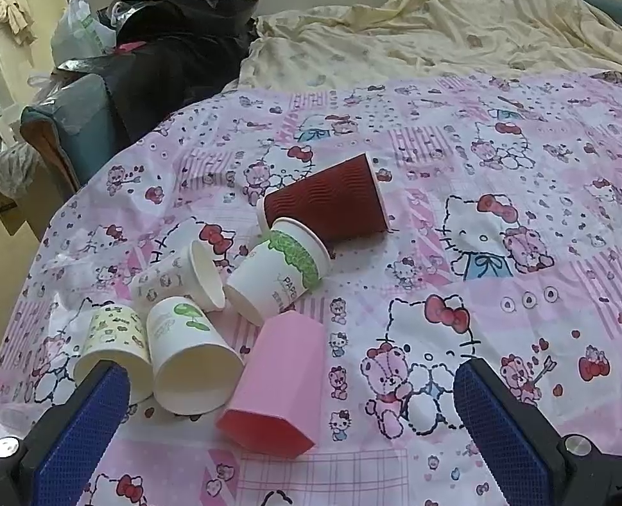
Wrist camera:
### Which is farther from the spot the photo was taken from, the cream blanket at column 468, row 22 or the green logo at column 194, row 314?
The cream blanket

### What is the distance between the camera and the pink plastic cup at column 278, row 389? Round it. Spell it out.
Twenty-four centimetres

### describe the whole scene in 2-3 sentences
A group of cups, mostly white with printed patterns plus a dark red ribbed one and a pink angular one, lies on a pink and white cartoon-cat sheet. Two black gripper fingers with blue pads reach in from the bottom corners. Behind are a rumpled cream cloth and, at upper left, a piece of furniture with dark material and plastic bags on it.

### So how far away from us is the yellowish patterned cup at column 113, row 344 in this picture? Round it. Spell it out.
Twenty-eight centimetres

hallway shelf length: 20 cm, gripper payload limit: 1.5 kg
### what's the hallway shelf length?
The hallway shelf is 20 cm long.

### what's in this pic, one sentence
Several paper cups and a pink angular cup-like container lie on a pink and white cartoon-cat sheet, with gripper fingers at the bottom corners.

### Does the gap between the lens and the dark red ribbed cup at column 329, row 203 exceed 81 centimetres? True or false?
False

